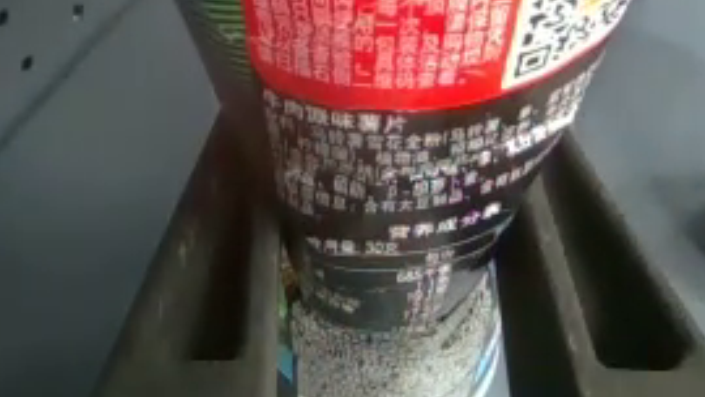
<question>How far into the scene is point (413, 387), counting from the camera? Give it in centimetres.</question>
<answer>About 12 cm.</answer>
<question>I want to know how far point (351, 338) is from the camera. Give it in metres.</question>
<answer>About 0.11 m.</answer>
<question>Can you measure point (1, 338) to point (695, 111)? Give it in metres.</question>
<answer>About 0.24 m.</answer>
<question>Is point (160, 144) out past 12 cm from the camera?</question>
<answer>Yes.</answer>
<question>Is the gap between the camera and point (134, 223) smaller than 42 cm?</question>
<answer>Yes.</answer>
